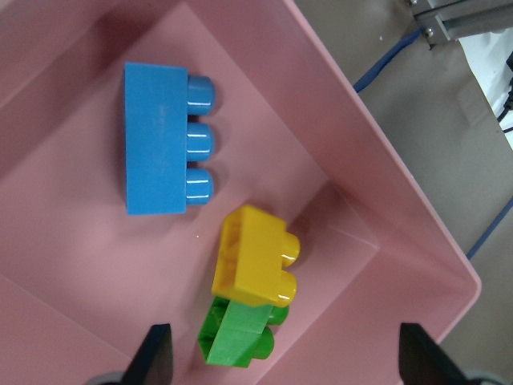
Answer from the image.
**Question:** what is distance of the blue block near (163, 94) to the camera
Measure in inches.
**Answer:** 9.0 inches

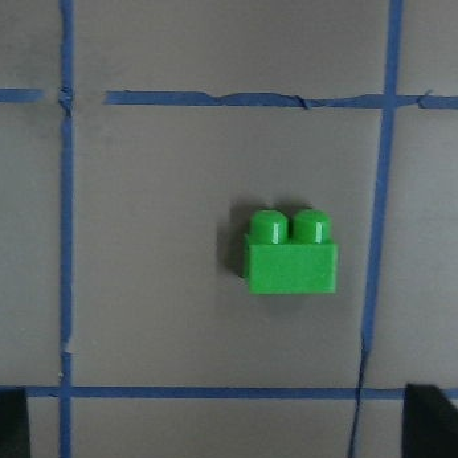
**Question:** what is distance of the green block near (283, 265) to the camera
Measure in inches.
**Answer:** 17.6 inches

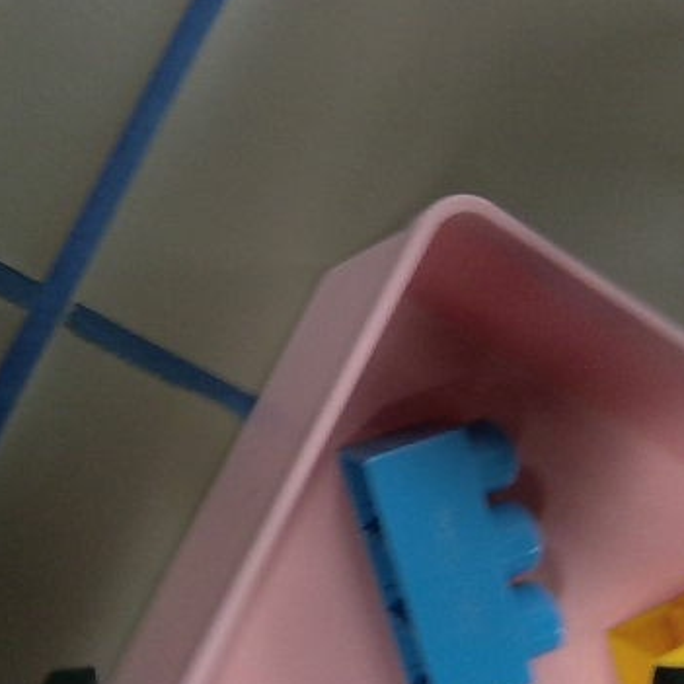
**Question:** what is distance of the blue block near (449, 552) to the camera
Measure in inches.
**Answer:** 12.1 inches

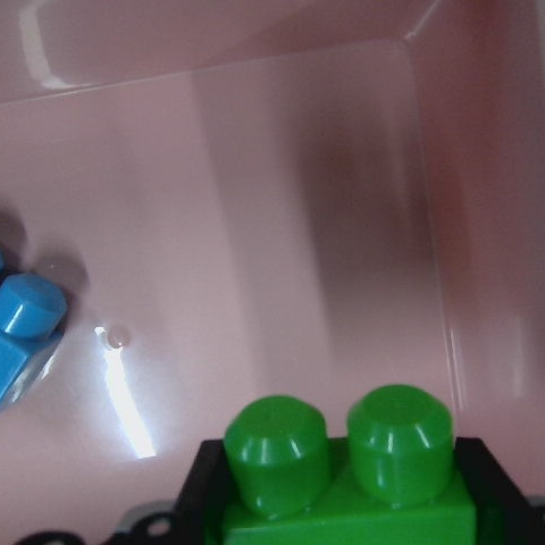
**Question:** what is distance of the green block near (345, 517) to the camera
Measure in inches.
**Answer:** 4.9 inches

